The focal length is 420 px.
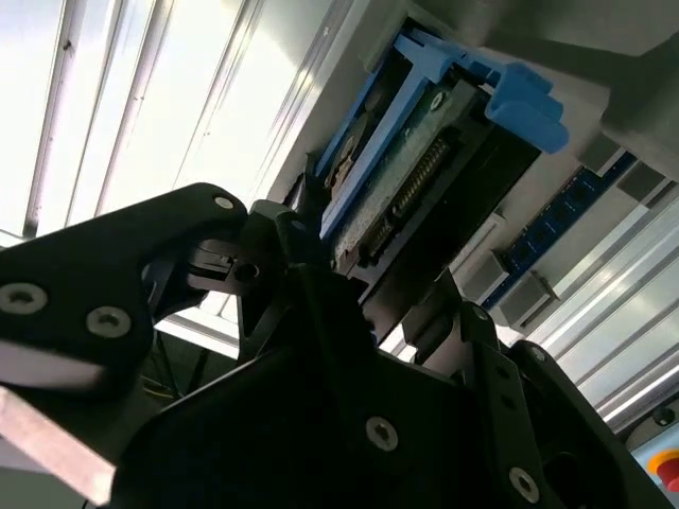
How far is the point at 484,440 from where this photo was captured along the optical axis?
0.073 meters

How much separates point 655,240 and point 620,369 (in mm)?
131

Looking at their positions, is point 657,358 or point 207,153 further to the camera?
point 657,358

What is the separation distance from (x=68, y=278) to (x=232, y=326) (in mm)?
272

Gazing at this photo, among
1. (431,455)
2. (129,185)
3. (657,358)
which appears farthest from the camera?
(657,358)

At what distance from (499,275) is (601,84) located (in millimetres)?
163

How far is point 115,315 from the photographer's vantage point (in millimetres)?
65

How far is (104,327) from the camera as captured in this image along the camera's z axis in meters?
0.062

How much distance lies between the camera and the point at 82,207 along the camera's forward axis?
276mm

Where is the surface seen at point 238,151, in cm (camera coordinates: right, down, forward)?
(-6.0, -6.2, 25.6)

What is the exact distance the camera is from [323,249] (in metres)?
0.111

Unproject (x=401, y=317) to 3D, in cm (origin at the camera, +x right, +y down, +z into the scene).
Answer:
(1.8, 1.8, 11.7)

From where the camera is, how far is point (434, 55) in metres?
0.121

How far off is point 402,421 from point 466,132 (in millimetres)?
63

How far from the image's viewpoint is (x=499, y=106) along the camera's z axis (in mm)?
84

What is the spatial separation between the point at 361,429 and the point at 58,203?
0.946 ft

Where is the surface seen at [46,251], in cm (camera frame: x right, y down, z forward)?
(-4.8, 0.0, 6.9)

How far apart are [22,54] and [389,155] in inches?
8.94

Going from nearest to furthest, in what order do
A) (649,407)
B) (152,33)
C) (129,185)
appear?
1. (152,33)
2. (129,185)
3. (649,407)

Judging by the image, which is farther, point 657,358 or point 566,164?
point 657,358

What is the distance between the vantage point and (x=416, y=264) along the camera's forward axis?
11.0 cm

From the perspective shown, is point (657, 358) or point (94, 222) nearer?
point (94, 222)

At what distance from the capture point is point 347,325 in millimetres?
84
